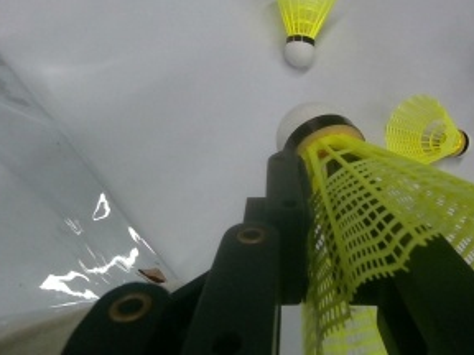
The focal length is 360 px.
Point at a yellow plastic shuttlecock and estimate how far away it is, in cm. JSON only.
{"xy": [425, 137], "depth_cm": 33.6}
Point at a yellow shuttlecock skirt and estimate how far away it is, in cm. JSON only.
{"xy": [387, 202], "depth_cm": 7.9}
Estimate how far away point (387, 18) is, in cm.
39.3
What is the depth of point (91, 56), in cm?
27.9
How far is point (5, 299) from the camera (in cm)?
20.9
